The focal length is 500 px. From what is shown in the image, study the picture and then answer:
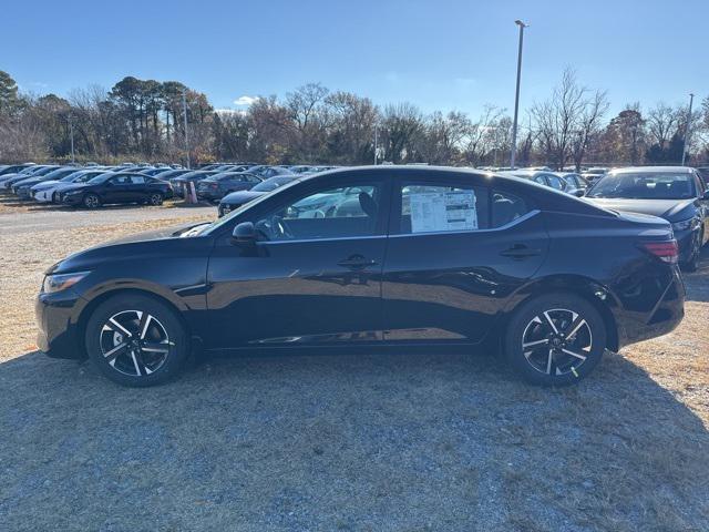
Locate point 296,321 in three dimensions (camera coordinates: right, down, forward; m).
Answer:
(-0.43, 0.41, 3.65)

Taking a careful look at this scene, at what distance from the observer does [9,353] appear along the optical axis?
179 inches

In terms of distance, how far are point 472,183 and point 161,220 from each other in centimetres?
1435

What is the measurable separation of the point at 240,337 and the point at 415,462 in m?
1.57

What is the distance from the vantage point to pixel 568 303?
12.1ft

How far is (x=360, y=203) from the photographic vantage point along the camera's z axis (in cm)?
382

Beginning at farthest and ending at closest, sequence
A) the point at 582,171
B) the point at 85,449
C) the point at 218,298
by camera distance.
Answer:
the point at 582,171
the point at 218,298
the point at 85,449

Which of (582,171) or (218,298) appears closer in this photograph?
(218,298)

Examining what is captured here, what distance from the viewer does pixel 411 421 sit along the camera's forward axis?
131 inches

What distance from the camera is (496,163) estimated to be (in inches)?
2232

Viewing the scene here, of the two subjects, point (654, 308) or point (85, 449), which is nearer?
point (85, 449)

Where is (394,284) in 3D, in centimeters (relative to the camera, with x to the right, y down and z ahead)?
(29, 13, 360)

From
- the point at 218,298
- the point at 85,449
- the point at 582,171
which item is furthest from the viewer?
the point at 582,171

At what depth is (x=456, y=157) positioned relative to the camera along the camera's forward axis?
59344 mm

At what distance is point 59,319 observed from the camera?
12.2 feet

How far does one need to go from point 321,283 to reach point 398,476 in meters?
1.41

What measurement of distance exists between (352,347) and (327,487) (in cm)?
121

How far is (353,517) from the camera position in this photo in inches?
97.2

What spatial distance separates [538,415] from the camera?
341cm

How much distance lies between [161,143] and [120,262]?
68048 mm

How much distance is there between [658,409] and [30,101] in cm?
7663

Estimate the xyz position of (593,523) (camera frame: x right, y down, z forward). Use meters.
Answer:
(1.16, 1.25, 2.42)
